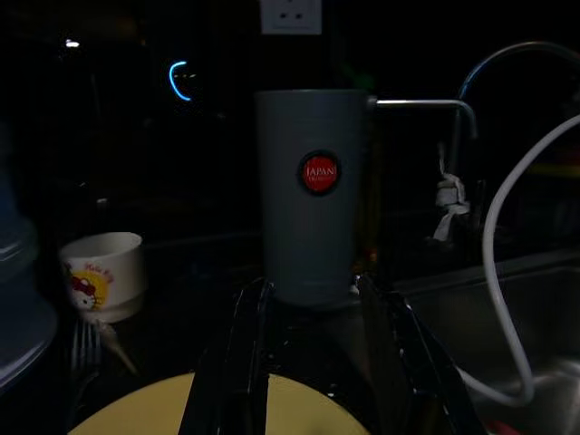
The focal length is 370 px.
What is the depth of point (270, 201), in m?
0.410
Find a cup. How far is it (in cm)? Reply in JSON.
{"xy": [103, 263], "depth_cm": 36.7}
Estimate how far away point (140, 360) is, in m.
0.331
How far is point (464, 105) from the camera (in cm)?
38.7
